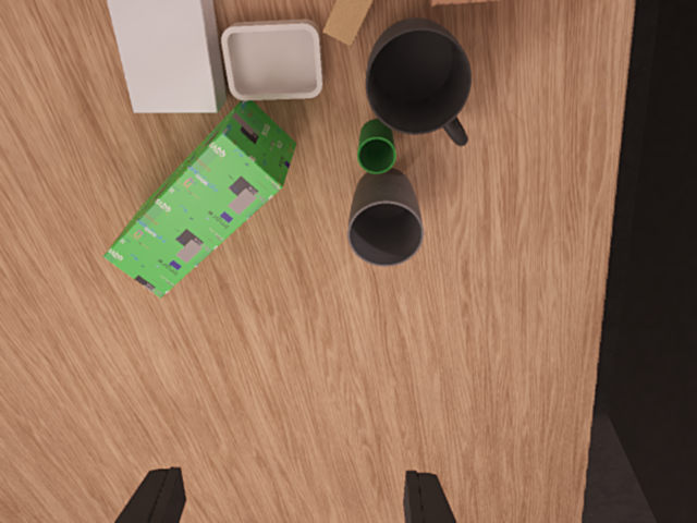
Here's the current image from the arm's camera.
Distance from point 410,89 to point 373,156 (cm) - 6.0 cm
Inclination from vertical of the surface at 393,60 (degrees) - 90°
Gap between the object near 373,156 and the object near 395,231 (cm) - 1.1 cm
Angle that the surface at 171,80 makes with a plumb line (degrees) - 90°
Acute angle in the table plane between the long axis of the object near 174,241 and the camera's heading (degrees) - 43°
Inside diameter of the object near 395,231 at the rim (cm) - 5.7 cm
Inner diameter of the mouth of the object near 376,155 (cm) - 2.7 cm
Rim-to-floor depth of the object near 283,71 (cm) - 1.3 cm
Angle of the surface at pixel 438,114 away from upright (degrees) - 2°
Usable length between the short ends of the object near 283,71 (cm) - 6.5 cm
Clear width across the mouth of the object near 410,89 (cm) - 6.9 cm
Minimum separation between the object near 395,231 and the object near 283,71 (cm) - 8.0 cm
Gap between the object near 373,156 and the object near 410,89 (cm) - 1.5 cm
